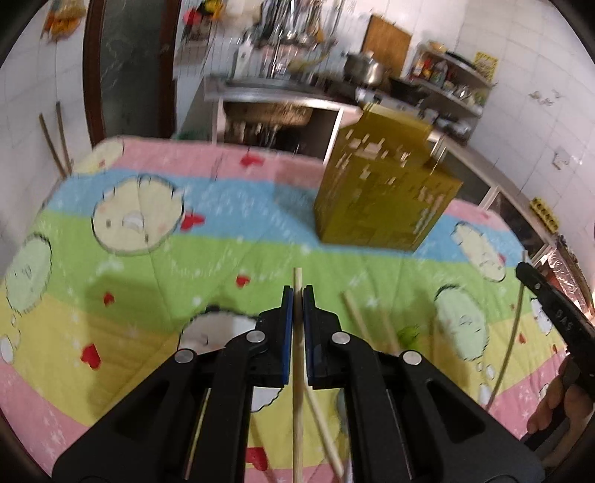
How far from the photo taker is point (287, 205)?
1.016 ft

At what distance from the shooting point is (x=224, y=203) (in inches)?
11.36

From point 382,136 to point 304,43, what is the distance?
4.216 feet

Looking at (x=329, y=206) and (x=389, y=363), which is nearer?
(x=389, y=363)

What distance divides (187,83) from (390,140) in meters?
1.354

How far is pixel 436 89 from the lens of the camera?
1344 millimetres

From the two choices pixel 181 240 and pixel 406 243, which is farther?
pixel 406 243

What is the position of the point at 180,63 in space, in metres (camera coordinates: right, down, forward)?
(-0.681, -1.006, 0.919)

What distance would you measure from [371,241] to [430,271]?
104 mm

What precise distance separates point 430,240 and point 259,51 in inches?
53.79

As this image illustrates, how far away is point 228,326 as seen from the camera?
0.188m

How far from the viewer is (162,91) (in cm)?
100.9

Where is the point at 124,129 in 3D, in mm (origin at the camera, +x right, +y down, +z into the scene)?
(-1131, -704, 1060)

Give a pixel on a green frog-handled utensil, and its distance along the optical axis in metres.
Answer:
[409, 333], 0.212 metres

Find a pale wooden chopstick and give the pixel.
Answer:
[298,390]

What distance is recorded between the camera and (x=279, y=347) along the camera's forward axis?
0.069 m

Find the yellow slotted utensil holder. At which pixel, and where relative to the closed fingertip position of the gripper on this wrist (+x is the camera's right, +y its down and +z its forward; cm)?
(383, 186), offset (9.0, -8.7, 9.3)

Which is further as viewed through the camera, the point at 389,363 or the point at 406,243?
the point at 406,243

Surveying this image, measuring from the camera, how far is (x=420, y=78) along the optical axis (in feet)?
4.533

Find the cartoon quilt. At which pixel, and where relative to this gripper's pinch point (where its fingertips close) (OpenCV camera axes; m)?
(149, 260), offset (-0.158, -0.009, 0.077)

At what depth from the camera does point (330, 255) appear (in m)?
0.271
